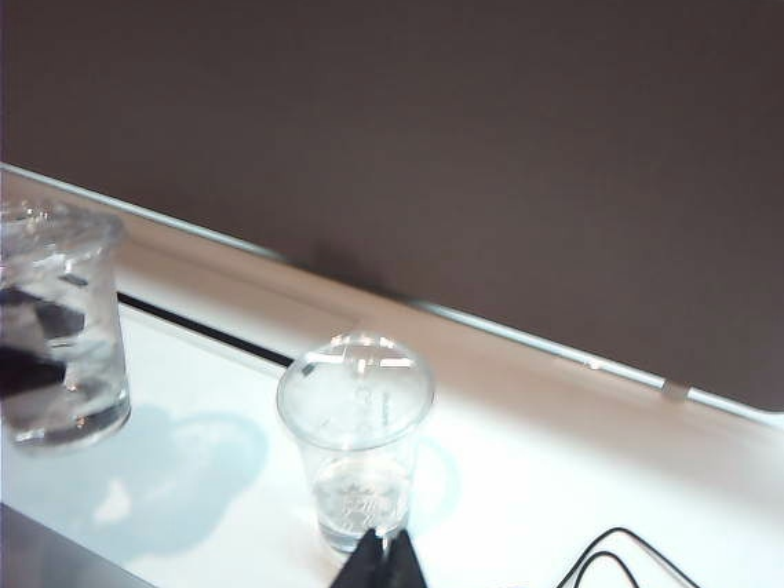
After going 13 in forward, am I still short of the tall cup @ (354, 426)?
No
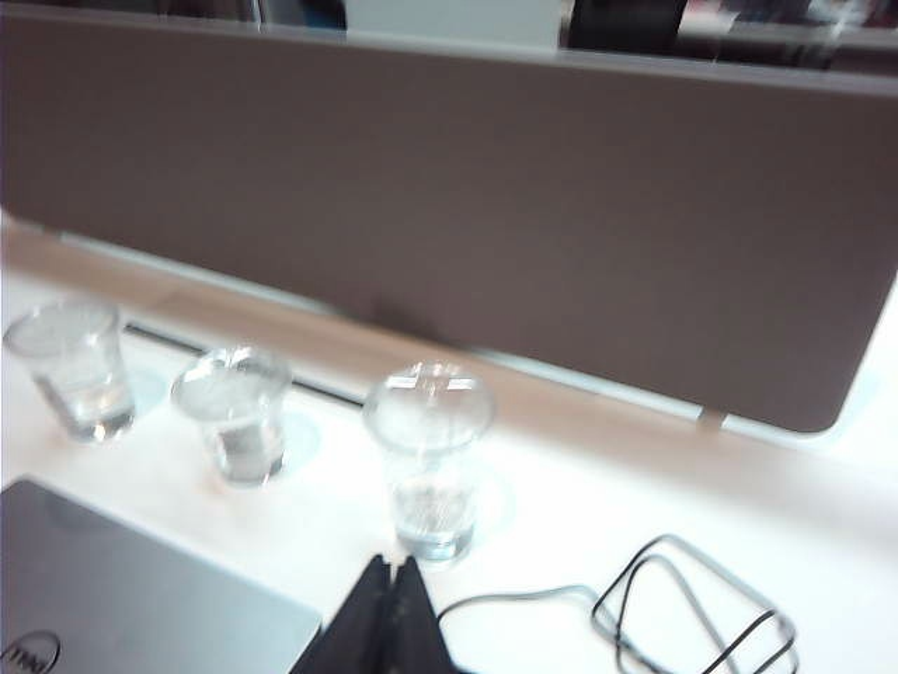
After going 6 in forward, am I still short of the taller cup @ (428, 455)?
Yes
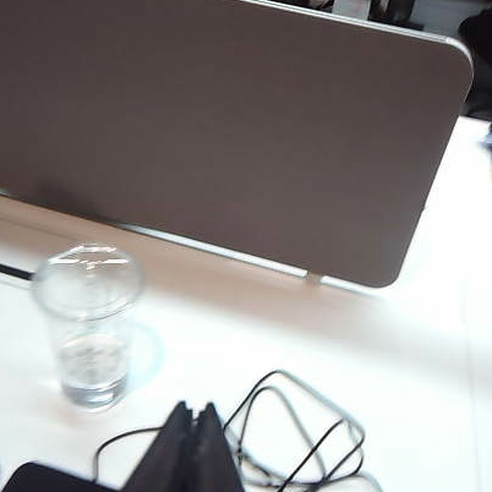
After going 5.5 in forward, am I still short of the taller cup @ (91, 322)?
Yes
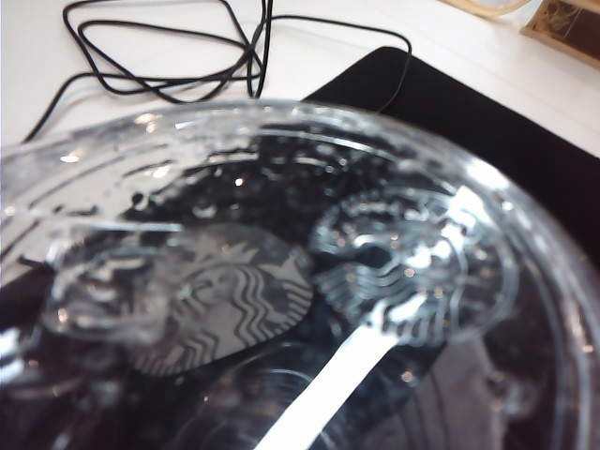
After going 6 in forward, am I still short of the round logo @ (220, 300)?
No
